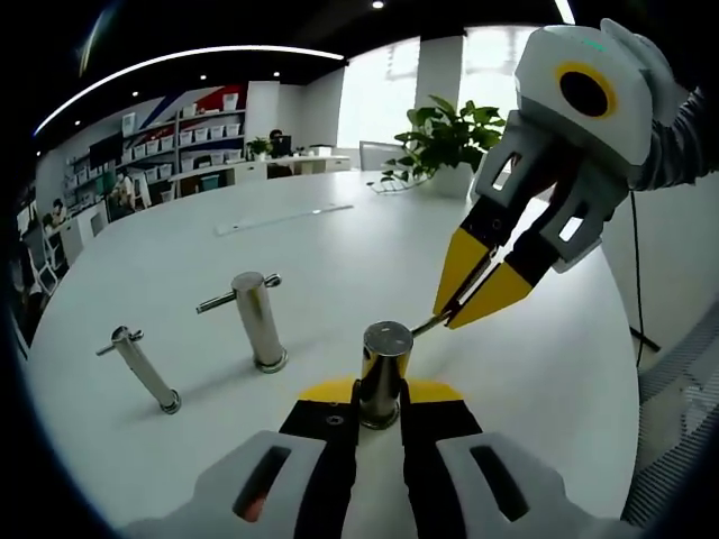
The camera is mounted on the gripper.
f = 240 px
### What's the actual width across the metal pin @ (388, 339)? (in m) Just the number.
0.018

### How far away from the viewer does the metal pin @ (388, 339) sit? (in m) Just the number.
0.093

